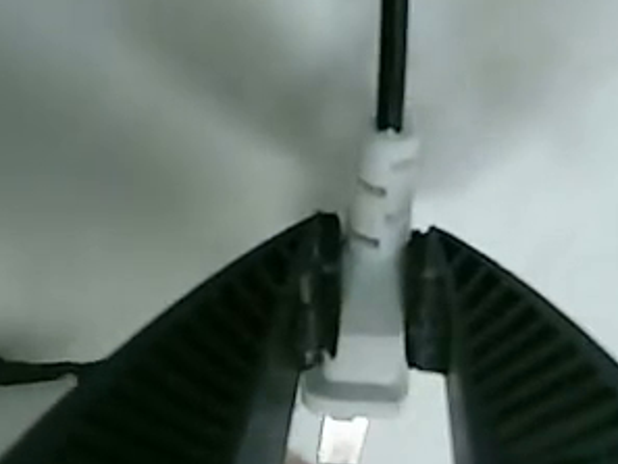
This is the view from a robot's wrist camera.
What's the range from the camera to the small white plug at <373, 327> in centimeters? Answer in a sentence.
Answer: Seen from the camera, the small white plug at <373, 327> lies at a depth of 12.6 cm.
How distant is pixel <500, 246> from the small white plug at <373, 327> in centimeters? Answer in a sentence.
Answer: The distance from the small white plug at <373, 327> to pixel <500, 246> is 2.1 cm.
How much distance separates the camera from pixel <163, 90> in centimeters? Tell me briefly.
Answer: The picture puts pixel <163, 90> at a depth of 12.4 cm.
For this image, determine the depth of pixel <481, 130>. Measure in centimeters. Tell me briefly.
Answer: The picture puts pixel <481, 130> at a depth of 11.8 cm.
